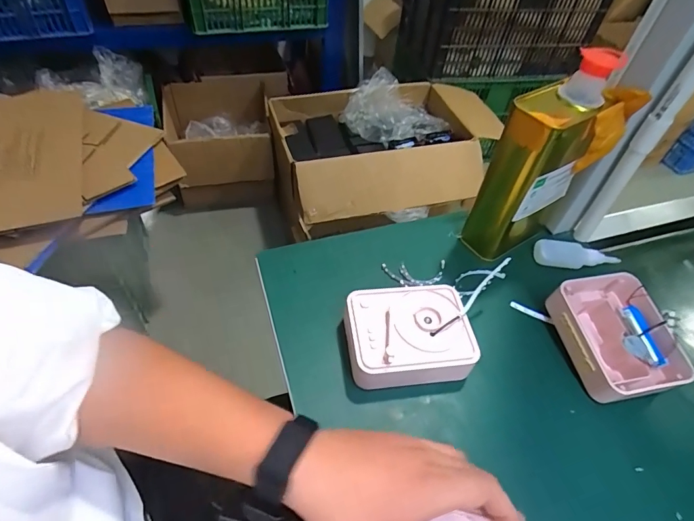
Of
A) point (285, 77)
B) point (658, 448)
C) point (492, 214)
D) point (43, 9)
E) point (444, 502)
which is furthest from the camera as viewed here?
point (285, 77)

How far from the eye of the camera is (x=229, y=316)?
5.941ft

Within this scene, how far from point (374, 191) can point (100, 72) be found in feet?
3.13

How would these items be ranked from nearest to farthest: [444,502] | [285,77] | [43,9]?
1. [444,502]
2. [43,9]
3. [285,77]

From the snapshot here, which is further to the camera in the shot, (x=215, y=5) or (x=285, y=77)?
(x=285, y=77)

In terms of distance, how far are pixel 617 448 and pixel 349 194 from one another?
948mm

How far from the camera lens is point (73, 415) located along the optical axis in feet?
1.08

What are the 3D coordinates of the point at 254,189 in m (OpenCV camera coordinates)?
(-0.348, -0.267, 1.544)

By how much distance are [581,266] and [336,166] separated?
0.81 meters

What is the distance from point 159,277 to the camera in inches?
66.21

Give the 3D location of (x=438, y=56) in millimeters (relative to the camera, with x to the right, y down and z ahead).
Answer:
(315, -706, 1428)

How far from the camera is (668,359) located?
0.42 m

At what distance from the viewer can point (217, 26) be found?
1.27 m

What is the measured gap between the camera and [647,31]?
40.8 centimetres

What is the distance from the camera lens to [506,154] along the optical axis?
464mm

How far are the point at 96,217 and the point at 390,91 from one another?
1.04m

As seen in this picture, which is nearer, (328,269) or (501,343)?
(501,343)

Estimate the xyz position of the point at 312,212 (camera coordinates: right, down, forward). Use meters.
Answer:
(-0.102, -0.142, 1.215)

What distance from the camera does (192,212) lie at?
1.56 meters

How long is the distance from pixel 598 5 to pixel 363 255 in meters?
1.49

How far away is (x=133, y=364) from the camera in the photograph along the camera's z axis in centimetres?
34.7

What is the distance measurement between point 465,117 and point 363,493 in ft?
5.34

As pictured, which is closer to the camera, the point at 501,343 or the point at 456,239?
the point at 501,343
